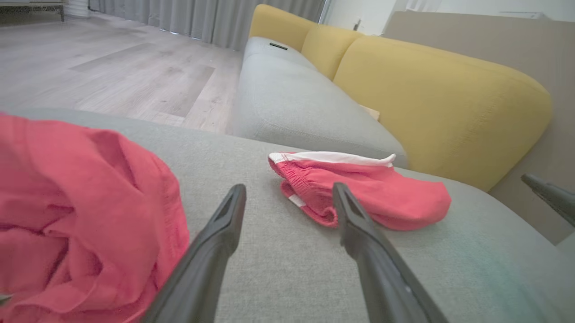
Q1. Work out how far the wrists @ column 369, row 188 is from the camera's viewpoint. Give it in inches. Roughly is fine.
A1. Looks like 11 inches.

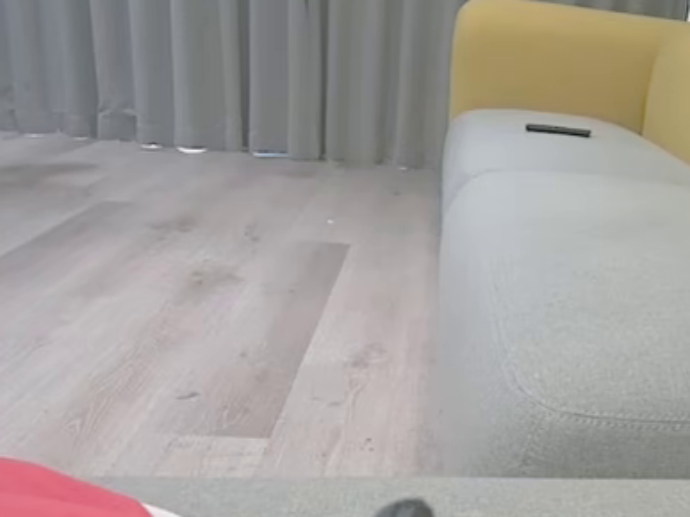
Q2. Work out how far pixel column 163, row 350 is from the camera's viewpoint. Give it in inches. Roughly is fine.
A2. Looks like 66 inches.

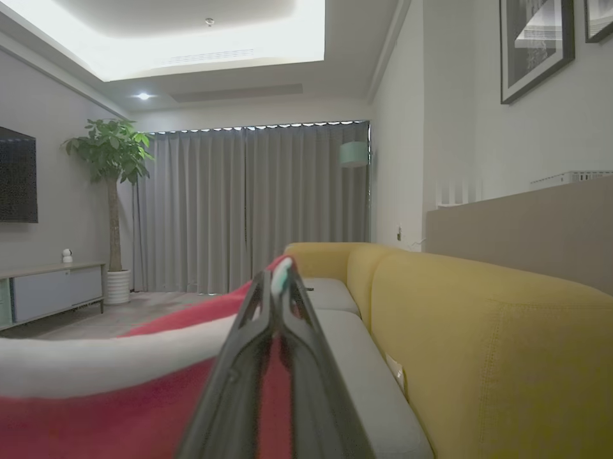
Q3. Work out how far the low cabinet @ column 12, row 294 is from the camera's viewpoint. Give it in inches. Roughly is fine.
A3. Looks like 74 inches.

